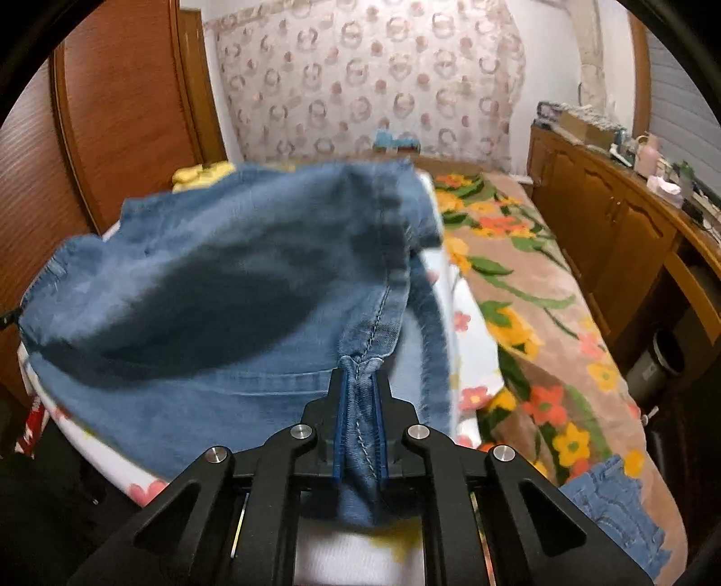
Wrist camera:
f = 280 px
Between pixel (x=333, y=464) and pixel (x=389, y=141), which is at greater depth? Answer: pixel (x=389, y=141)
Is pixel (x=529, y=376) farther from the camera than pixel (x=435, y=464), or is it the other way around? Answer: pixel (x=529, y=376)
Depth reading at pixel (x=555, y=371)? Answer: 347 mm
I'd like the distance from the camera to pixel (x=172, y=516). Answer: 44 mm
